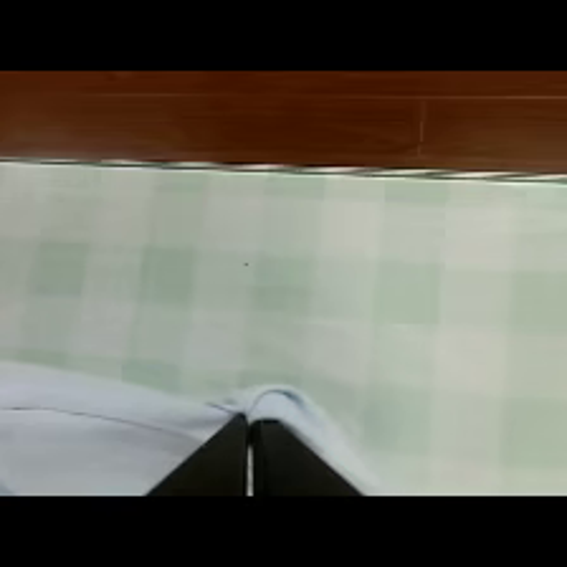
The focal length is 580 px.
Could you figure out which of pixel (375, 454) and pixel (29, 163) is farther away? Use a full sentence.
Checking pixel (375, 454) against pixel (29, 163), the farther from the camera turns out to be pixel (29, 163).
Could you figure out which of pixel (355, 403) and pixel (249, 449) is farther away? Use a full sentence.
Checking pixel (355, 403) against pixel (249, 449), the farther from the camera turns out to be pixel (355, 403).
Estimate the real-world distance between pixel (375, 454) and pixel (264, 165). Report lengths in centimetres. A rough figure will do. Use a full sentence.
The Euclidean distance from pixel (375, 454) to pixel (264, 165) measures 20 centimetres.
Find out if pixel (218, 221) is farther than 20 centimetres from the camera
(yes/no)
Yes.
Are the camera and pixel (264, 165) separated by more than 100 centimetres? (yes/no)
No.
From pixel (249, 449), how far is pixel (218, 221)? Report lengths in centimetres. A rough figure will do. Use a full sentence.
Measured in 3D, the distance from pixel (249, 449) to pixel (218, 221) is 24 centimetres.
From the camera, how far is pixel (282, 378)? Report lengths in centimetres. A rough figure will do. Use a full sentence.
Along the camera's viewing axis, pixel (282, 378) is 37 centimetres out.
